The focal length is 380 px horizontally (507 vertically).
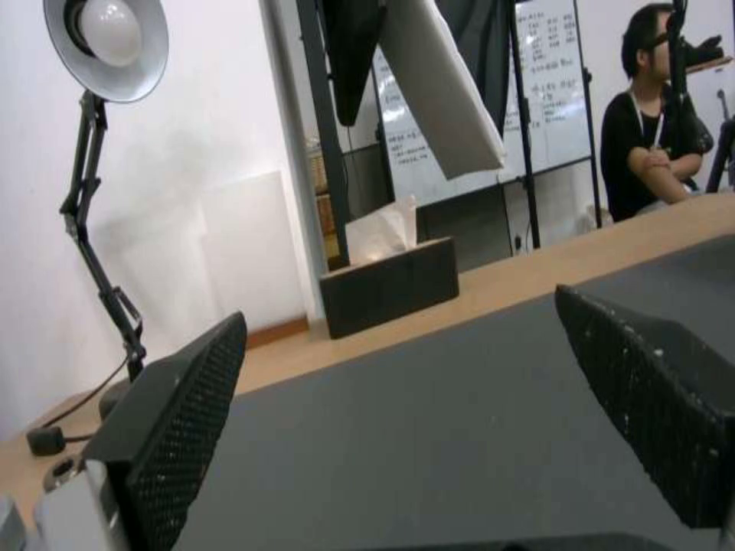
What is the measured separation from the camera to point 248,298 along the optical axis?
740 millimetres

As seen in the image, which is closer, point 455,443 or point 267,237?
point 455,443

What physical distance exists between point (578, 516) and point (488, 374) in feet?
0.469

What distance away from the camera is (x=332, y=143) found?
0.857 meters

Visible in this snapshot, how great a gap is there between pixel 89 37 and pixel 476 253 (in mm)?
2806

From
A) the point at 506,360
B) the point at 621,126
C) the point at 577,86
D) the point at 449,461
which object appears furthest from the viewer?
the point at 577,86

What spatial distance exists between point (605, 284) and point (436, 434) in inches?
13.58

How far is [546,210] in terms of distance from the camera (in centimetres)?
305.0

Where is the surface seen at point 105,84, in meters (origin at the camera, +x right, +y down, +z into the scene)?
(-0.368, -0.200, 0.518)

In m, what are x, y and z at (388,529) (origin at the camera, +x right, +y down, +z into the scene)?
(0.012, 0.113, 0.220)

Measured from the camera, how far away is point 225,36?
69.3 centimetres

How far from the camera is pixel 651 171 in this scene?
5.782 ft

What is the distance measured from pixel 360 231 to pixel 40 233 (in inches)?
24.85

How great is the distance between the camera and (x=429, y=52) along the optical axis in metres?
0.971

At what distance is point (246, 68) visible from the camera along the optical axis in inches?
27.83

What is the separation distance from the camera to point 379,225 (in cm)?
64.9

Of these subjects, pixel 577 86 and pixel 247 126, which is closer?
pixel 247 126

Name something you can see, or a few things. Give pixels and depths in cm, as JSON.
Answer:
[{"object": "black tissue box", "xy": [390, 284], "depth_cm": 63.7}]
